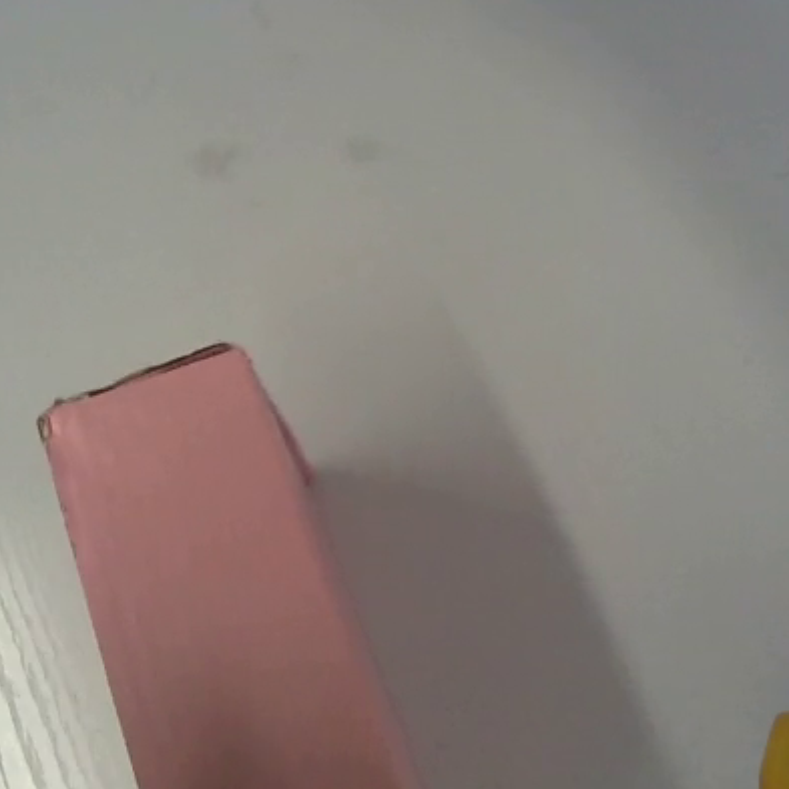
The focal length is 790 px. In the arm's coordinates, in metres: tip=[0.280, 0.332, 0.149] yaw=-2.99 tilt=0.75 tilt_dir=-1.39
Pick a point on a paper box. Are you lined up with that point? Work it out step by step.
Paper box: at (249, 655)
Going straight down, the gripper lands at: (367, 737)
Gap right in the image ≈ -0.019 m
Gap up in the image ≈ 0.013 m
Image right, in the arm's axes = (cos(yaw), sin(yaw)) = (cos(-2.99), sin(-2.99)) = (-0.989, -0.151)
Image up, in the arm's axes = (-sin(yaw), cos(yaw)) = (0.151, -0.989)
Move = gap right * image right + gap up * image up = -0.019 * (-0.989, -0.151) + 0.013 * (0.151, -0.989) = (0.021, -0.010) m
New position = tip + move = (0.280, 0.332) + (0.021, -0.010) = (0.301, 0.322) m
Length of the move = sqrt(0.021^2 + (-0.010)^2) = 0.023 m
Lined up (within 0.02 m)? 0.023 >= 0.02, so no
